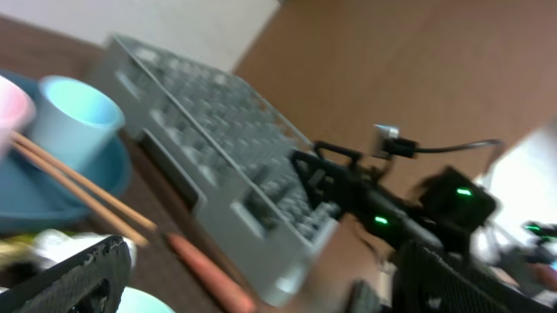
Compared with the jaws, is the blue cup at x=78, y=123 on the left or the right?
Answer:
Left.
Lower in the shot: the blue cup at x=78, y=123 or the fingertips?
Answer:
The fingertips.
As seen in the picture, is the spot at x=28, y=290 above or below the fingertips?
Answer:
Below.
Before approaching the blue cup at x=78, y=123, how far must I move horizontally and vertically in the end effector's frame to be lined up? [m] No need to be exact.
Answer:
0.18 m left, 0.03 m down.
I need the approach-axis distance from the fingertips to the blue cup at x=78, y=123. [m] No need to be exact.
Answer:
~0.19 m.
